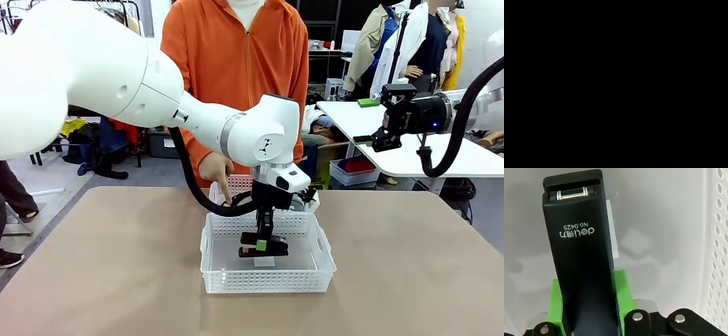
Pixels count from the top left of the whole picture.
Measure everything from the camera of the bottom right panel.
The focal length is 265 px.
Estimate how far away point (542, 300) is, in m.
0.21
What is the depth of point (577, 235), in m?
0.12
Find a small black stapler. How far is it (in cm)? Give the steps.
Position in the image: (581, 265)
Edges: (556, 274), (613, 265)
Size in the image = √((613 − 556)² + (274 − 265)²) = 58 px
Actual size ≈ 2.7 cm
Depth = focal length × actual size / size in the image = 265 × 2.7 / 58 = 12.3 cm
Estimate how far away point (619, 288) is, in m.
0.13
